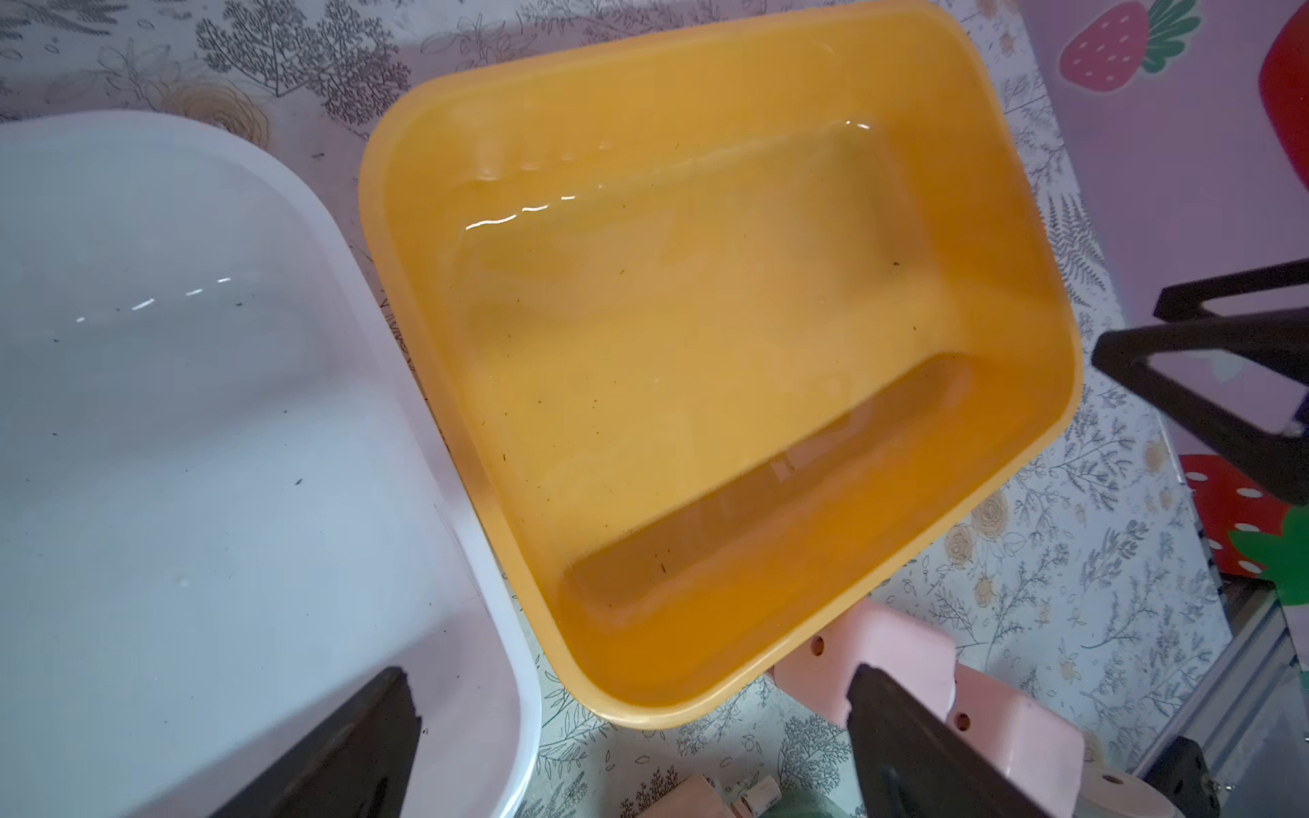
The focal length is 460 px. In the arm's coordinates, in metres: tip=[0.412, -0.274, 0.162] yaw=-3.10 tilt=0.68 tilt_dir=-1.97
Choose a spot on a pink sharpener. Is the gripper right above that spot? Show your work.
Pink sharpener: at (900, 658)
Spot straight below the gripper: (545, 571)
Gap right in the image ~ 0.149 m
Gap up in the image ~ -0.033 m
Image right, in the arm's axes = (cos(yaw), sin(yaw)) = (cos(-3.10), sin(-3.10)) = (-0.999, -0.042)
Image up, in the arm's axes = (-sin(yaw), cos(yaw)) = (0.042, -0.999)
Move = gap right * image right + gap up * image up = 0.149 * (-0.999, -0.042) + (-0.033) * (0.042, -0.999) = (-0.150, 0.027) m
Goal = tip + move = (0.412, -0.274) + (-0.150, 0.027) = (0.262, -0.247) m
Distance to move = sqrt((-0.150)**2 + 0.027**2) = 0.152 m
Lined up (within 0.02 m)? 0.152 >= 0.02, so no
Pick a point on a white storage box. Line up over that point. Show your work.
White storage box: at (212, 425)
Spot straight below the gripper: (545, 571)
Gap right in the image ~ -0.139 m
Gap up in the image ~ 0.064 m
Image right, in the arm's axes = (cos(yaw), sin(yaw)) = (cos(-3.10), sin(-3.10)) = (-0.999, -0.042)
Image up, in the arm's axes = (-sin(yaw), cos(yaw)) = (0.042, -0.999)
Move = gap right * image right + gap up * image up = -0.139 * (-0.999, -0.042) + 0.064 * (0.042, -0.999) = (0.142, -0.058) m
Goal = tip + move = (0.412, -0.274) + (0.142, -0.058) = (0.554, -0.332) m
Distance to move = sqrt(0.142**2 + (-0.058)**2) = 0.153 m
Already lined up (within 0.02 m)? 0.153 >= 0.02, so no
